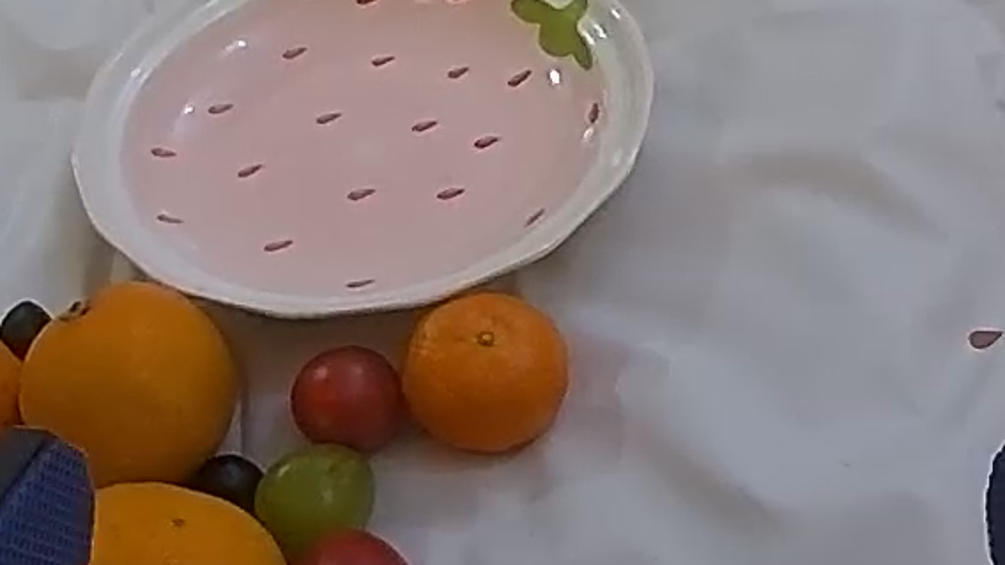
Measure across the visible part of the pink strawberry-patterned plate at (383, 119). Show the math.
True size ~ 19.8 cm
Opposite edges: (76, 171), (652, 75)
Apparent size = sqrt((652 - 76)**2 + (171 - 75)**2) = 584 px
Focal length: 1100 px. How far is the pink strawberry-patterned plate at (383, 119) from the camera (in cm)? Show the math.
Depth = focal length * true size / apparent size = 1100 * 19.8 / 584 = 37.3 cm
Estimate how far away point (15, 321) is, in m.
0.309
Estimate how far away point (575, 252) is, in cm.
34.0
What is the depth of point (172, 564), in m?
0.221
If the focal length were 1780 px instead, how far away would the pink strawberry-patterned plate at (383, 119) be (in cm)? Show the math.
Depth = focal length * true size / apparent size = 1780 * 19.8 / 584 = 60.3 cm
